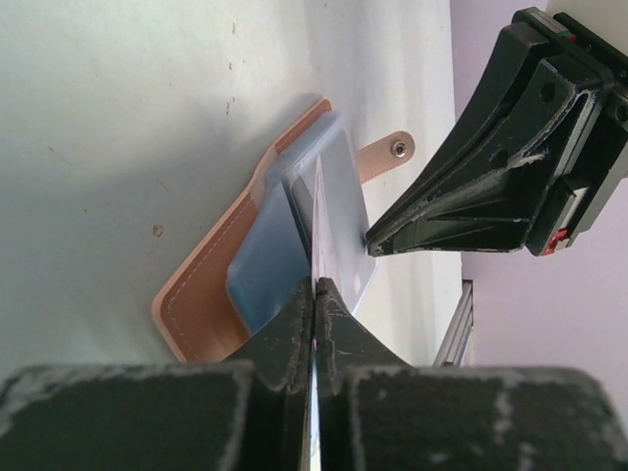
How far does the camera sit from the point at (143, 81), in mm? About 128 millimetres.
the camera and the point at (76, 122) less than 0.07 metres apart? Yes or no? no
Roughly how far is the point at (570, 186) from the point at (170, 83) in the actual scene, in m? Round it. About 0.17 metres apart.
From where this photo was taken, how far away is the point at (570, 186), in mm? Around 187 millimetres.
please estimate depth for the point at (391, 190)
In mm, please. 335 millimetres, roughly.
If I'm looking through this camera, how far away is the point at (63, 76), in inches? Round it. Maybe 4 inches.
